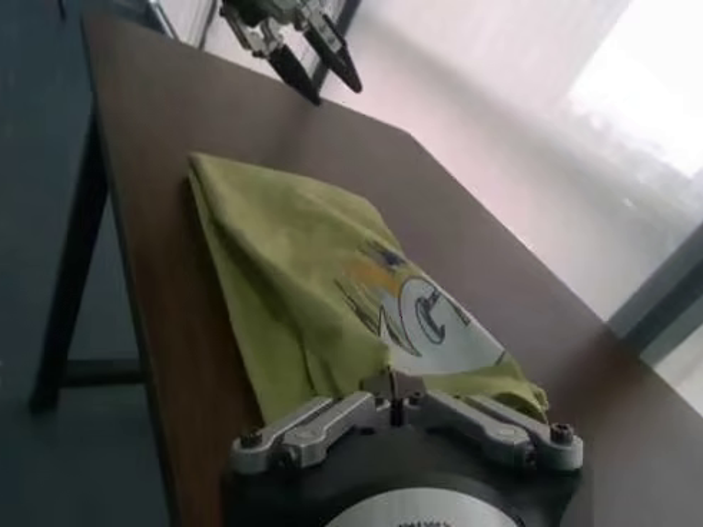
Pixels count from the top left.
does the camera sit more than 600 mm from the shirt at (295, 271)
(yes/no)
No

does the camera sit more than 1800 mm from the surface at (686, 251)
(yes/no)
No

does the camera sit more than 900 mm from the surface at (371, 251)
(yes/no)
No

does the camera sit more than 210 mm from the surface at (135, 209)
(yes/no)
Yes

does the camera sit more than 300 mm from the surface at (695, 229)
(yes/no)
Yes

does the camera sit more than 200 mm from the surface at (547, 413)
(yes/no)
Yes

